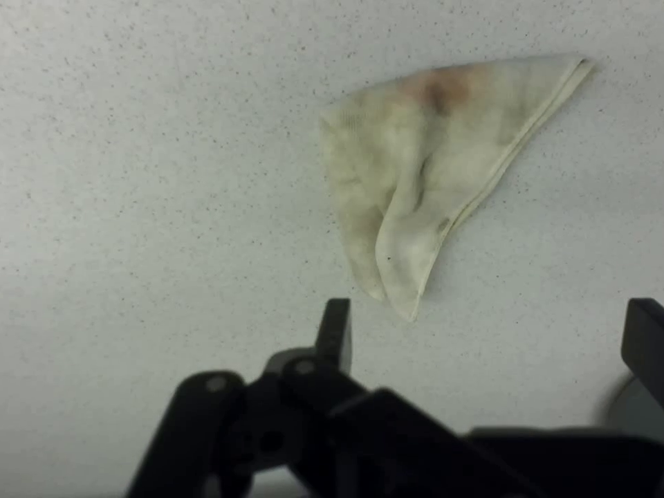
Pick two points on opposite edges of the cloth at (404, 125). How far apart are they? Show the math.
Real size ≈ 13.6 cm
Endpoints: (357, 92), (492, 188)
Size in pixels = √((492 - 357)² + (188 - 92)²) = 166 px
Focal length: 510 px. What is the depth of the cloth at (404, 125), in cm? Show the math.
Distance = focal length × real size / size in pixels = 510 × 13.6 / 166 = 41.8 cm
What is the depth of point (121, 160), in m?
0.384
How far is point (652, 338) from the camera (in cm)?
14.2
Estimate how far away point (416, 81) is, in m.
0.371
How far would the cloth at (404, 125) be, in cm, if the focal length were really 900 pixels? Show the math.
Distance = focal length × real size / size in pixels = 900 × 13.6 / 166 = 73.7 cm
